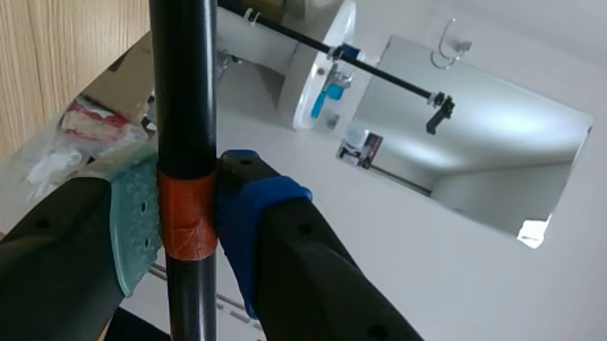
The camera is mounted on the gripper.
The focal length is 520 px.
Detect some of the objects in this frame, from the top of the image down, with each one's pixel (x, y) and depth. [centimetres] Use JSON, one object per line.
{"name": "cardboard box", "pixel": [124, 89], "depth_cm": 182.7}
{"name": "clear plastic bag", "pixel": [86, 132], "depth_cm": 181.6}
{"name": "wall mirror", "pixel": [503, 160], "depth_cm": 212.9}

